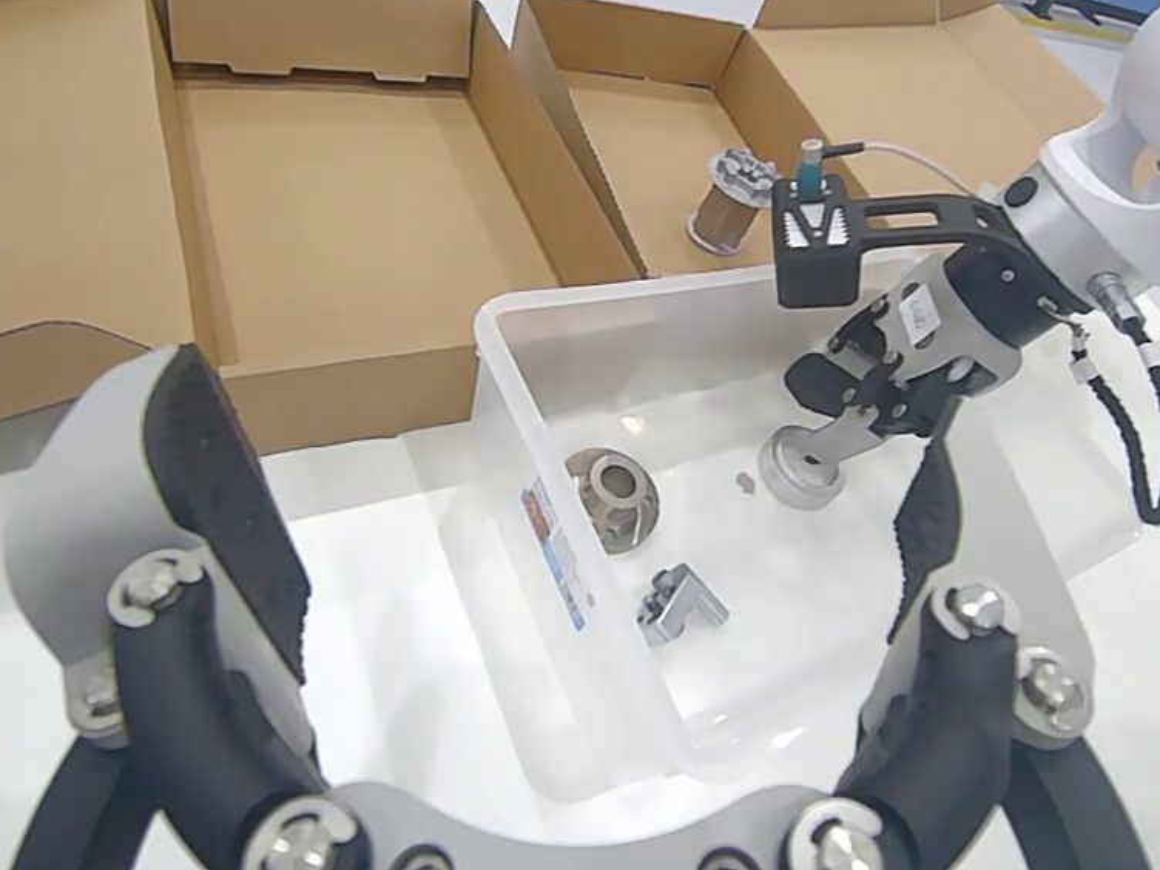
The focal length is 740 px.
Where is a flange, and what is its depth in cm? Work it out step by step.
Position in the image: (616, 491)
Edges: (597, 447), (641, 544)
Size in the image = sqrt((641 - 597)^2 + (544 - 447)^2) = 107 px
Actual size: about 5.3 cm
Depth = focal length * actual size / size in the image = 740 * 5.3 / 107 = 36.7 cm
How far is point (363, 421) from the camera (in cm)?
35.8
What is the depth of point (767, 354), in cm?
44.7
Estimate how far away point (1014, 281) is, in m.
0.313
